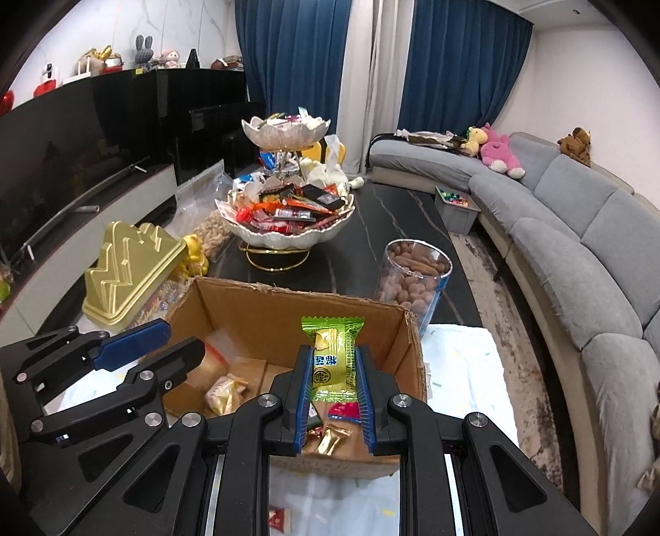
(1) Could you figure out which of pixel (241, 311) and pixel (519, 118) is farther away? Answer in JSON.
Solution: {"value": "pixel (519, 118)"}
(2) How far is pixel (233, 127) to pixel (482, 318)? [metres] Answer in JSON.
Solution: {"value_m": 2.18}
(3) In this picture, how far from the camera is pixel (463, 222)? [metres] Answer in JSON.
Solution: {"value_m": 1.50}
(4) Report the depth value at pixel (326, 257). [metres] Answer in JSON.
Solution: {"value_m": 0.56}
